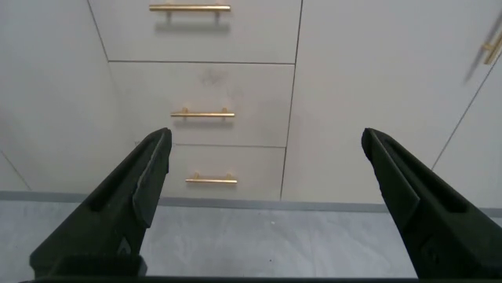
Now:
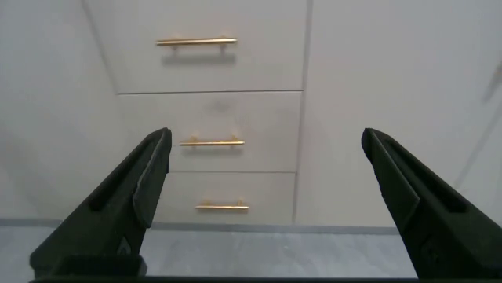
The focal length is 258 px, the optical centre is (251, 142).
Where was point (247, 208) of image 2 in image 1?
[236, 182]
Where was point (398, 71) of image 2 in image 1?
[387, 48]
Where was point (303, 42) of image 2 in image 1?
[296, 14]
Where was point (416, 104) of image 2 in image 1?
[403, 81]
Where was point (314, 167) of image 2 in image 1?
[302, 143]
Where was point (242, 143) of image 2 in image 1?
[233, 115]
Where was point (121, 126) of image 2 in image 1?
[112, 96]
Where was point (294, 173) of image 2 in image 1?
[284, 148]
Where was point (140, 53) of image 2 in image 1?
[133, 18]
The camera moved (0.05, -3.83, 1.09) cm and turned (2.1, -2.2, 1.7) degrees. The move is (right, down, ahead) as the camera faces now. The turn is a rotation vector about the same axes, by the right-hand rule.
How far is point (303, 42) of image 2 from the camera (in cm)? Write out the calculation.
Match in image 1: (296, 14)
Lens distortion: small
With the camera's turn undone = (296, 14) rotated by (-2.1, 2.2, -1.7) degrees = (302, 23)
Shift in y = 23 - 42 = -19 px
Pixels from centre = 23 - 142 = -119 px
Depth = (focal length * move down - pixels from centre * move ahead) / shift = (258 * (-3.83) - (-119) * 1.09) / (-19) = (-988.14 - (-129.71)) / (-19) = -858.43 / (-19) = 45.2 cm
